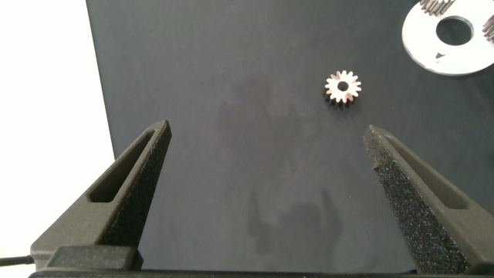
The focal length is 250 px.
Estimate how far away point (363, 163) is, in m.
0.366
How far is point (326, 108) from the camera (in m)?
0.393
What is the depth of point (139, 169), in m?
0.090
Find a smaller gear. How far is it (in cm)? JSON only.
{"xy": [343, 84], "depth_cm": 37.3}
